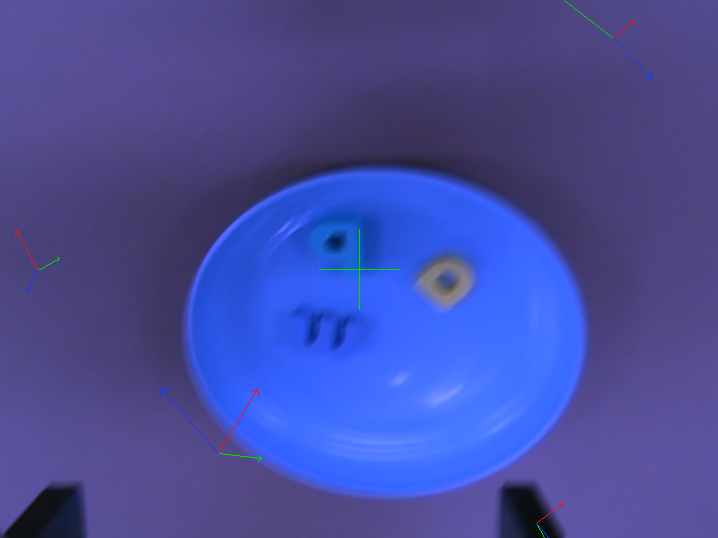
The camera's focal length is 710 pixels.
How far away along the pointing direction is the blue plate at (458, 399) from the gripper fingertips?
0.217 metres ahead.
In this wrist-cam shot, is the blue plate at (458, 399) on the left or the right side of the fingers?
Easy: right.
